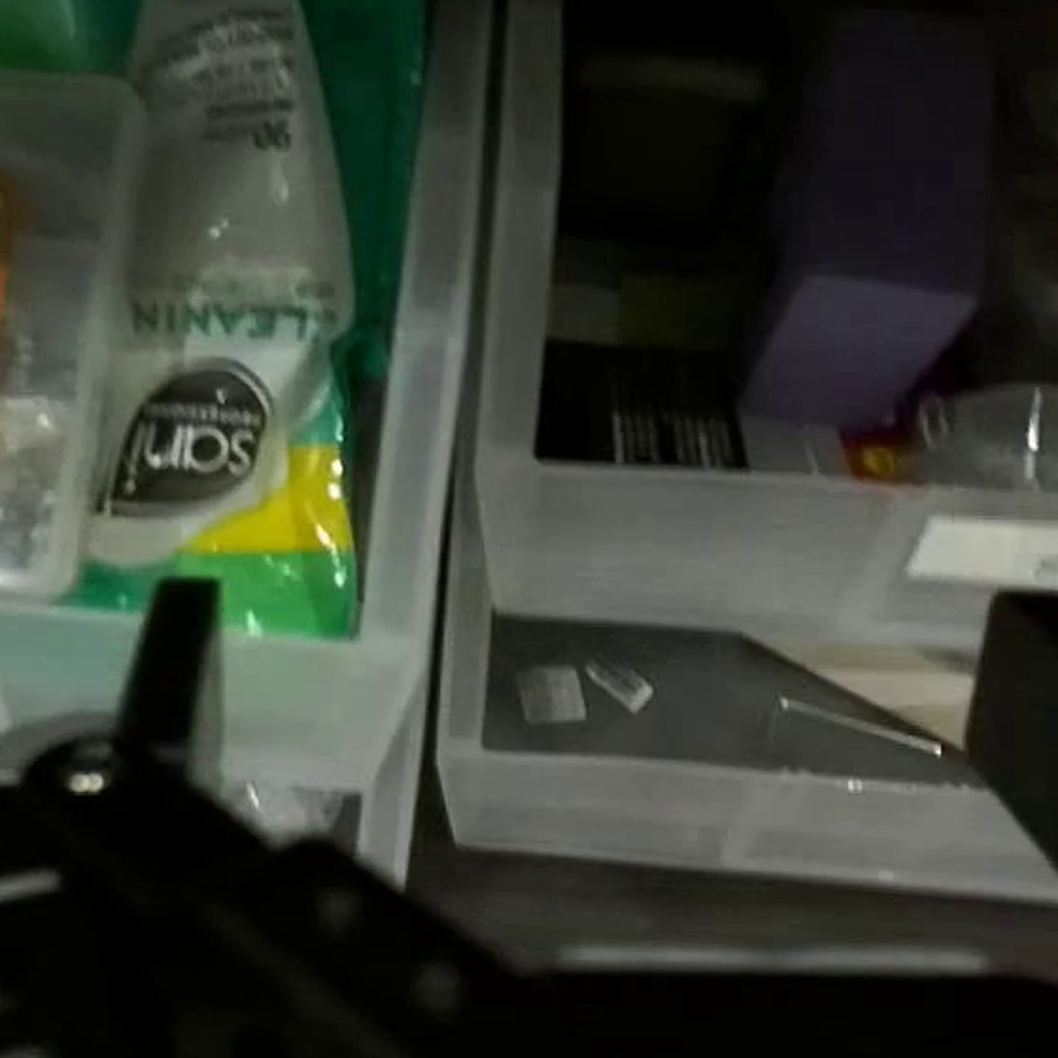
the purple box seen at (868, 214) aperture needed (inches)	1.8
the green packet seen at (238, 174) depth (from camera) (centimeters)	27.8
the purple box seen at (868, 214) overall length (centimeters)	10.5
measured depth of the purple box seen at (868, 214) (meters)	0.322
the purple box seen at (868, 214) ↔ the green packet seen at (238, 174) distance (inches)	5.9
